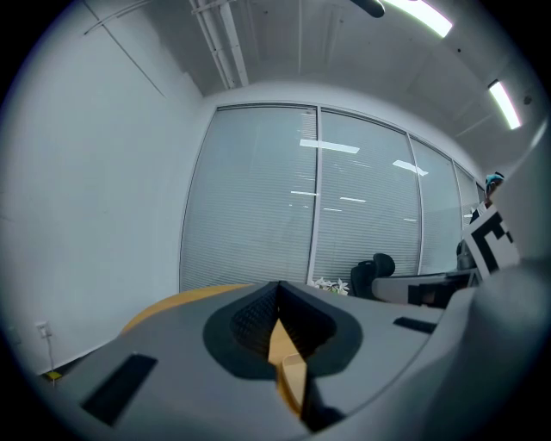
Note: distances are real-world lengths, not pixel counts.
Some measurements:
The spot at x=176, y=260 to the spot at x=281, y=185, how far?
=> Approx. 101.6 centimetres.
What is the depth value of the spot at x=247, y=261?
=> Approx. 88.4 centimetres.
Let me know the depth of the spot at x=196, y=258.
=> Approx. 89.5 centimetres.
